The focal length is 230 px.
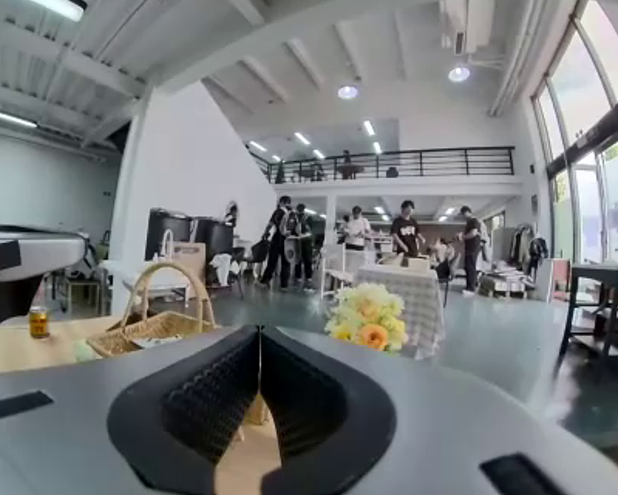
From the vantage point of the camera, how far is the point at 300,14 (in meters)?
1.10

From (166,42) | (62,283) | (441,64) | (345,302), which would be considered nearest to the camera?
(345,302)

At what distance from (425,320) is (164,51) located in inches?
127.96

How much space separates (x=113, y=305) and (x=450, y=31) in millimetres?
6566

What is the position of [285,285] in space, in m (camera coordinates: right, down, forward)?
(-0.398, 0.652, 4.017)

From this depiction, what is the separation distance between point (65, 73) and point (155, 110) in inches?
57.55

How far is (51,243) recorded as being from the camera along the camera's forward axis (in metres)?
0.11

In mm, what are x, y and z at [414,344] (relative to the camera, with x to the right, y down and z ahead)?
(773, 703, 1654)

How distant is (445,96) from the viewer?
4.72m

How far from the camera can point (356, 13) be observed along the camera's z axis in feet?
3.59

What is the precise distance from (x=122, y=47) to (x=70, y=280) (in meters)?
2.58

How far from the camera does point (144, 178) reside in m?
1.89

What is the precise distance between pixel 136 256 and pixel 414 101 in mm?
6450

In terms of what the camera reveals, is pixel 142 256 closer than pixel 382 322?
No

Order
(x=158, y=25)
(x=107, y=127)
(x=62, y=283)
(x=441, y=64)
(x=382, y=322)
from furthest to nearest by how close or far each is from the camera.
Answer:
(x=441, y=64) > (x=107, y=127) > (x=62, y=283) > (x=158, y=25) > (x=382, y=322)

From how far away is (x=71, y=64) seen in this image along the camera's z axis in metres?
1.14

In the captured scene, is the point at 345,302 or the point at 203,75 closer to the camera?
the point at 345,302

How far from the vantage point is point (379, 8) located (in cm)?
104.5

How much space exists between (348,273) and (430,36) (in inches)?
191.52

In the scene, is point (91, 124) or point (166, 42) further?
point (91, 124)

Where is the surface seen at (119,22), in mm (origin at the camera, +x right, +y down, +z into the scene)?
(-1542, -1897, 1022)

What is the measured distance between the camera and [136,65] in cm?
161.2

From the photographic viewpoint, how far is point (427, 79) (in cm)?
480.1
